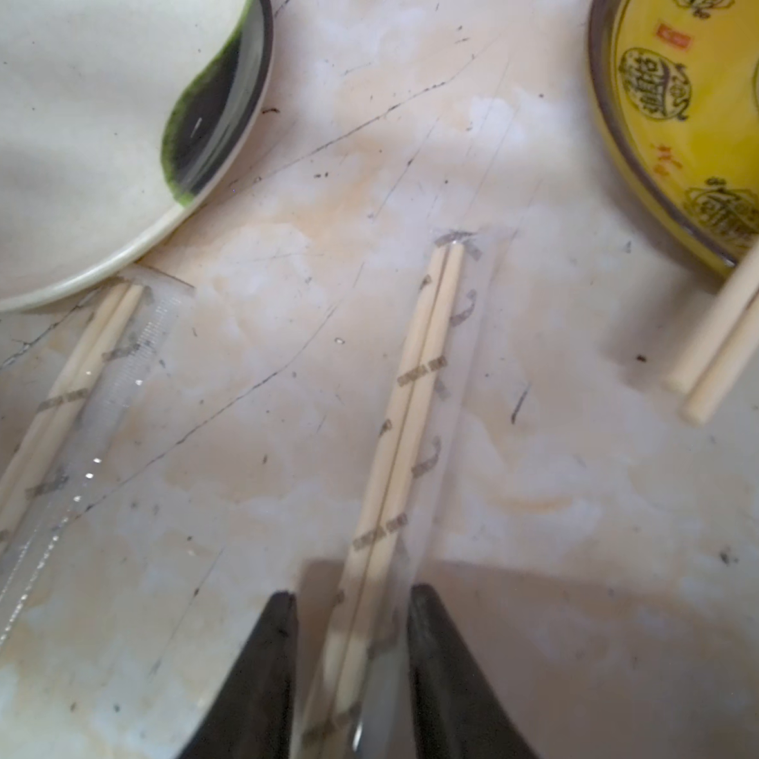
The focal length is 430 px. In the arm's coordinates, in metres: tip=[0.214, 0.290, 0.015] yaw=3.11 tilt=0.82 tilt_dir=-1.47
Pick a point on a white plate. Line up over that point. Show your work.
White plate: pixel (31, 132)
Spot straight below the gripper: (352, 623)
Offset right in the image ≈ -0.113 m
Offset up in the image ≈ 0.144 m
Image right, in the arm's axes = (cos(yaw), sin(yaw)) = (cos(3.11), sin(3.11)) = (-1.000, 0.032)
Image up, in the arm's axes = (-sin(yaw), cos(yaw)) = (-0.032, -1.000)
Move = offset right × image right + offset up × image up = -0.113 × (-1.000, 0.032) + 0.144 × (-0.032, -1.000) = (0.108, -0.148) m
New position = tip + move = (0.214, 0.290) + (0.108, -0.148) = (0.322, 0.142) m
Distance to move = √(0.108² + (-0.148)²) = 0.183 m
Lined up before moving (within 0.02 m)? 0.183 ≥ 0.02, so no
